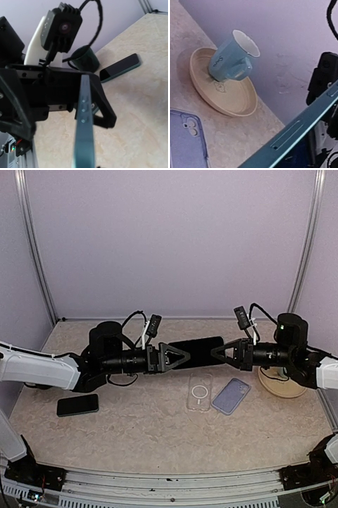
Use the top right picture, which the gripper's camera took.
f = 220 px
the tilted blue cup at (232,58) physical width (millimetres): 129
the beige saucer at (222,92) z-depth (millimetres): 500
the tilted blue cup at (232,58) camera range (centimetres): 45.5
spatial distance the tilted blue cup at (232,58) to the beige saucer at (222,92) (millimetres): 88
